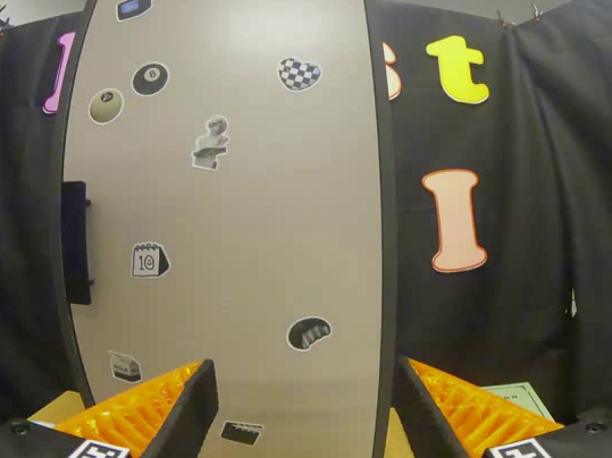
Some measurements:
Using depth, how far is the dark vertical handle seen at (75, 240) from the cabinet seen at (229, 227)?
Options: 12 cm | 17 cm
17 cm
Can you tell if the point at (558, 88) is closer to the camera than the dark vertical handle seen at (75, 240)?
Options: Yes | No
No
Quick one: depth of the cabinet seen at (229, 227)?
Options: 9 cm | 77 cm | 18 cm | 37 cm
37 cm
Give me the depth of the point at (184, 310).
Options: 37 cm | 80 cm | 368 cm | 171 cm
37 cm
